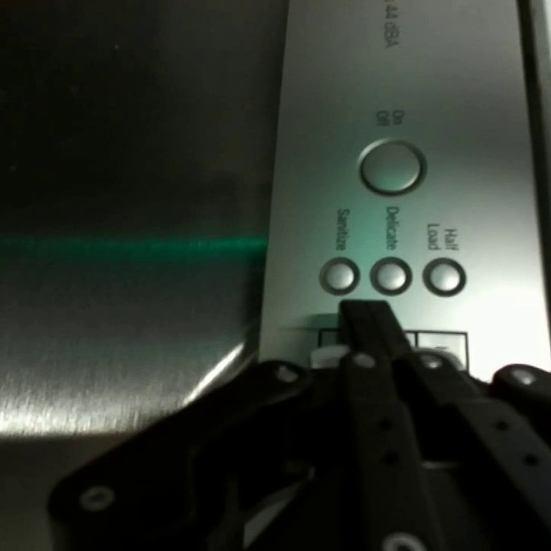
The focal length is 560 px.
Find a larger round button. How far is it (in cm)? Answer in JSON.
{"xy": [394, 167], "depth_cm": 19.8}
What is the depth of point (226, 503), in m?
0.104
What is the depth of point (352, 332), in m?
0.146
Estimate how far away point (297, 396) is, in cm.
11.6
